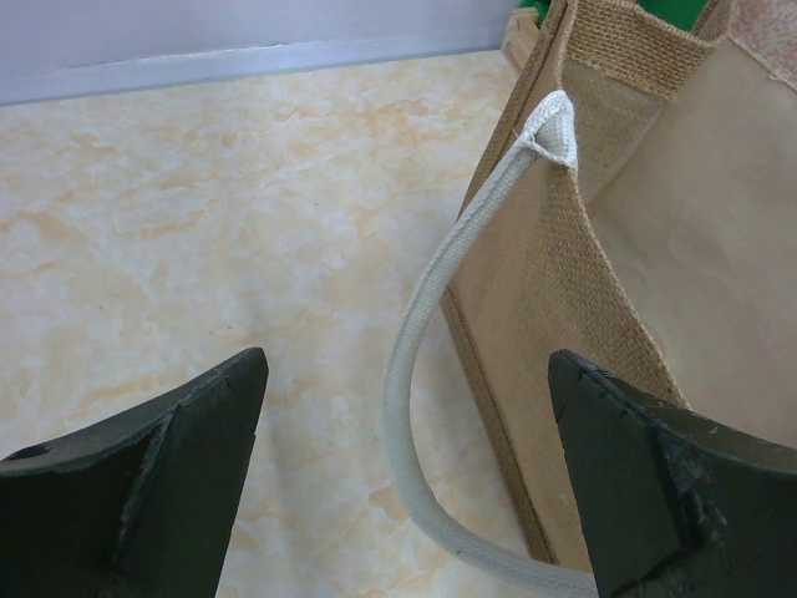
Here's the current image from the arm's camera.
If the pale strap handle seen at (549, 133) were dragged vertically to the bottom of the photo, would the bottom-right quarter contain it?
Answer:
yes
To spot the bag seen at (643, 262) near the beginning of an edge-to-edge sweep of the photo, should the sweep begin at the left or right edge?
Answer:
right
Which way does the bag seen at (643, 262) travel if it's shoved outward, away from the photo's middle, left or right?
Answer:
right
